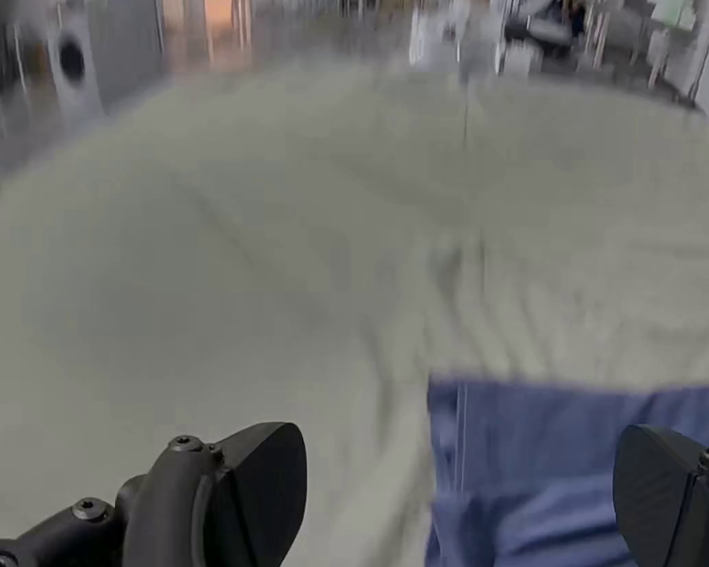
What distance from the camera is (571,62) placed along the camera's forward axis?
10.302ft

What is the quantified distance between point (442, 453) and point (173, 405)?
0.647ft

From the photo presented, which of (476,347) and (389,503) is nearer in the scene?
(389,503)

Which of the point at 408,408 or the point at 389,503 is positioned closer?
the point at 389,503

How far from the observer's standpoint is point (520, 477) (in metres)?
0.206

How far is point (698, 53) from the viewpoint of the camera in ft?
6.881

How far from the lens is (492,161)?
500 mm

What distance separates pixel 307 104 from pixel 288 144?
190mm

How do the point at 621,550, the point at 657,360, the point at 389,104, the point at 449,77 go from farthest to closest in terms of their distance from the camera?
the point at 449,77 > the point at 389,104 > the point at 657,360 > the point at 621,550

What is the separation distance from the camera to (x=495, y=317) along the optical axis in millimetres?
305

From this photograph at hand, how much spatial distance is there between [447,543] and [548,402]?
11.7cm

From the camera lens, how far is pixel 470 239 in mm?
379

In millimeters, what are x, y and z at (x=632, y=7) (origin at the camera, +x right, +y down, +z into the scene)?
(2381, -2569, 2316)

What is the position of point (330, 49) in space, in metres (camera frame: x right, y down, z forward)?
(-0.372, -2.364, 3.591)

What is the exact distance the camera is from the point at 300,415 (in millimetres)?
264

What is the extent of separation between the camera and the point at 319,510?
215mm

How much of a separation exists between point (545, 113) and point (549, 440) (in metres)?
0.661

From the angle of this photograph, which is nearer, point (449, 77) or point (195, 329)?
point (195, 329)

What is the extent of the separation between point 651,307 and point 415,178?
31.3 cm

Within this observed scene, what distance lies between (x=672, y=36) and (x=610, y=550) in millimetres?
4765

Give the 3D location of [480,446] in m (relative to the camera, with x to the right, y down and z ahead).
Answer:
(0.074, 0.105, 0.225)

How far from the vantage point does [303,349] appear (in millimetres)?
304

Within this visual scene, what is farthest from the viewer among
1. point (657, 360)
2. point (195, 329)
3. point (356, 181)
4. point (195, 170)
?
point (195, 170)
